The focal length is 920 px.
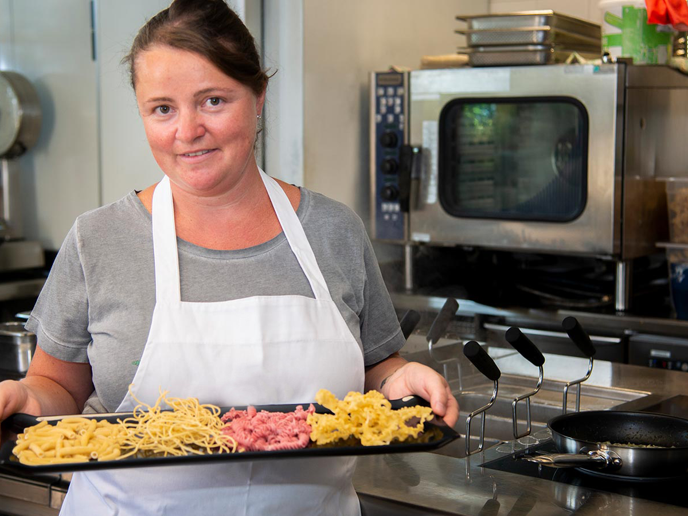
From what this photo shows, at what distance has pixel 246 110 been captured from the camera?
4.38 feet

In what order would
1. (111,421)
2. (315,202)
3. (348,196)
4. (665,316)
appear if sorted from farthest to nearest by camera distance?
(348,196) → (665,316) → (315,202) → (111,421)

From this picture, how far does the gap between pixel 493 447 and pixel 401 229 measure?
178 centimetres

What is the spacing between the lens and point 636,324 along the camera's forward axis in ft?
9.37

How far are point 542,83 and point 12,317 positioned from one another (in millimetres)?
2165

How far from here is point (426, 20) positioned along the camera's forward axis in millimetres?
3753

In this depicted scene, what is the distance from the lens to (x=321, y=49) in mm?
3249

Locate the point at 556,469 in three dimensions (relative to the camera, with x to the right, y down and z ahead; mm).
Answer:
(341, 340, 1475)

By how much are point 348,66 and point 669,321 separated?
144 centimetres

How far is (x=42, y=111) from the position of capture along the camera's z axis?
382cm

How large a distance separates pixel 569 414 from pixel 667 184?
170 centimetres

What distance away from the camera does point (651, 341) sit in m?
2.83

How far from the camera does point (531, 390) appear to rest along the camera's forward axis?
2.12 meters

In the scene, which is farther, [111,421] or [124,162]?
[124,162]

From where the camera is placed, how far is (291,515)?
1.33 meters

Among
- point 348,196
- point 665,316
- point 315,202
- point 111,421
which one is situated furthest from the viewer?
point 348,196

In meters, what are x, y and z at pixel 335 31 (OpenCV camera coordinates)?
(-0.03, -0.81, 3.31)

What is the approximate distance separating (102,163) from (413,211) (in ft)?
3.92

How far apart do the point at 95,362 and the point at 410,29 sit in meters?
2.65

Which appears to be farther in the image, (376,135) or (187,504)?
(376,135)

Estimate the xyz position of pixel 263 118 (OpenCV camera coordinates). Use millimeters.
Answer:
(-149, -257, 1698)

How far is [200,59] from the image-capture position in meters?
1.30
